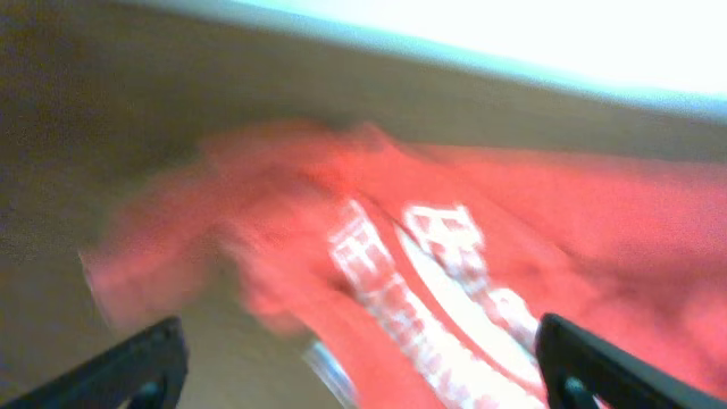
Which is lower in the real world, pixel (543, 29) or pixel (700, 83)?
pixel (700, 83)

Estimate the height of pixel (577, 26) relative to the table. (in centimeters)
6.2 centimeters

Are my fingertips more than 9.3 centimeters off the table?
yes

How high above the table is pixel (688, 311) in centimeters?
0.0 centimeters

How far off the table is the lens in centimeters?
30.5 centimeters

